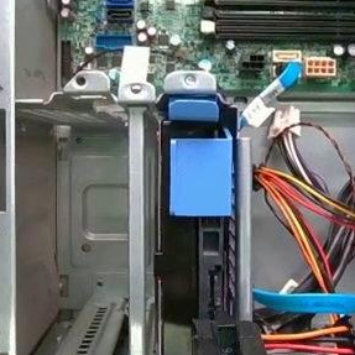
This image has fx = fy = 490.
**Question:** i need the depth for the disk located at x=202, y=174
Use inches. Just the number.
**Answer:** 6.4

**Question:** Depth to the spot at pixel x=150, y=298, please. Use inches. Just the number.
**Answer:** 6.7

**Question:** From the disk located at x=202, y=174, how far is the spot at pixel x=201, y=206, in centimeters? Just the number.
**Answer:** 1.1

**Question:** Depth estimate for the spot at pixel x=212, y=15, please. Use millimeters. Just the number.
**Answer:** 279

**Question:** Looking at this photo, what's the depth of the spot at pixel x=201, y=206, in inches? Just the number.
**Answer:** 6.4

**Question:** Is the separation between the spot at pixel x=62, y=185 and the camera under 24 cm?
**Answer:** no

